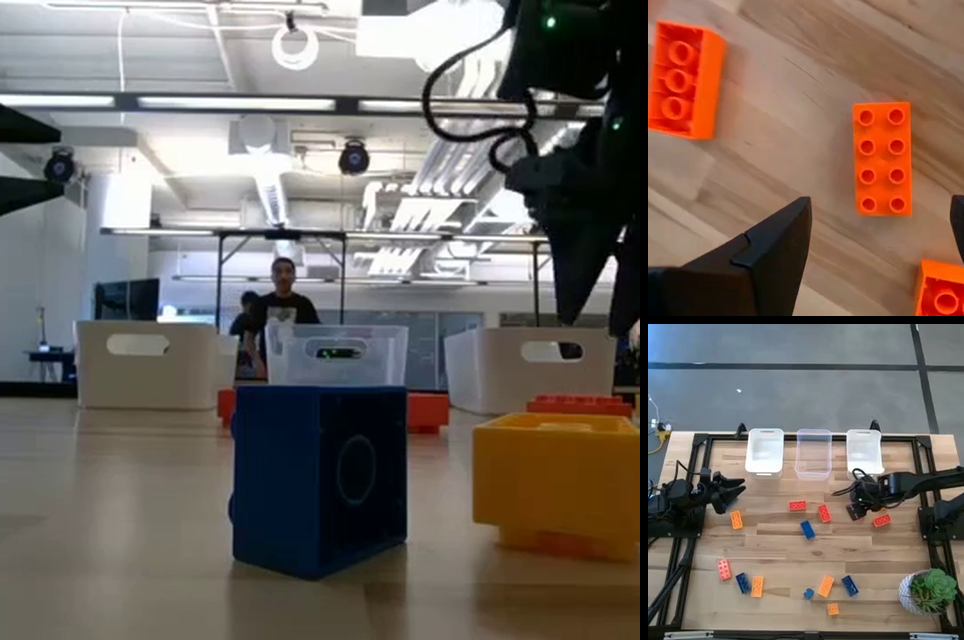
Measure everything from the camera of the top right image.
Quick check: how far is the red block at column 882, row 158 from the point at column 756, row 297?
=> Around 10.7 centimeters, point to point.
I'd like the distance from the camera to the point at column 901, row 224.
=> 17.7 centimeters from the camera.
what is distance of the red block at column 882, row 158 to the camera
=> The camera is 15.3 centimeters from the red block at column 882, row 158.
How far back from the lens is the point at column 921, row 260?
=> About 17.6 centimeters.
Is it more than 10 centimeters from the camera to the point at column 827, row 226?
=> Yes.
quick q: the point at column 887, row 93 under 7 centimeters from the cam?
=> No.
